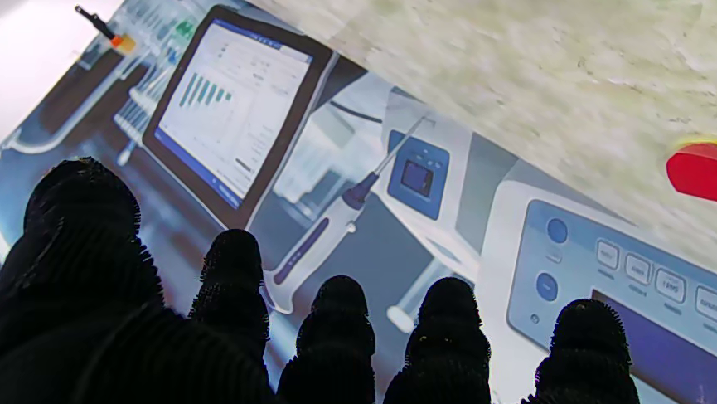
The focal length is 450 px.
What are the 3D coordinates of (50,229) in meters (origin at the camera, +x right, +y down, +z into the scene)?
(-0.051, 0.005, 0.071)

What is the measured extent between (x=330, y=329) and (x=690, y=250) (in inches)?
18.76

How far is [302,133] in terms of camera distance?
0.76m

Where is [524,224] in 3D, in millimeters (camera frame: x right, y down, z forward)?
(208, 26, 596)

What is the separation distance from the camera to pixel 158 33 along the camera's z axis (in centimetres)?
97.5

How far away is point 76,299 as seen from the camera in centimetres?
6.3

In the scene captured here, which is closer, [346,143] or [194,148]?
[346,143]

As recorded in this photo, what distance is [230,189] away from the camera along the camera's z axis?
30.38 inches

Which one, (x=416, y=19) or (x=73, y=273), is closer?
(x=73, y=273)

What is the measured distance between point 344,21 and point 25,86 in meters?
1.35

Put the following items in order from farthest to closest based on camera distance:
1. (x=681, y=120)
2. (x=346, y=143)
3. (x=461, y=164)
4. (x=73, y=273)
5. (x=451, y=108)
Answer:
(x=346, y=143) > (x=461, y=164) > (x=451, y=108) > (x=681, y=120) > (x=73, y=273)

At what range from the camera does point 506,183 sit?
0.62 m

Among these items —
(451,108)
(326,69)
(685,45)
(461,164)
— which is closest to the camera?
(685,45)

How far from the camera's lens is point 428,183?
652 mm

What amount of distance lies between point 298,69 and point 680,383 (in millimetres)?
683

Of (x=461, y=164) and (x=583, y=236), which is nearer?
(x=583, y=236)

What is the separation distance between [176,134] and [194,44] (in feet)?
0.71

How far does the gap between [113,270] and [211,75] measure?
2.926 ft

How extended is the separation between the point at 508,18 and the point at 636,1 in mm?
91

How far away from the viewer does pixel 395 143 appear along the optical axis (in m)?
0.69

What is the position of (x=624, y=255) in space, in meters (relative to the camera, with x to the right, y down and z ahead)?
(0.305, 0.060, 0.555)

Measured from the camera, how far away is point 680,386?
1.657 ft

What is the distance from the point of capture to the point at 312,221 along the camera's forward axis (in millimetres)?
696
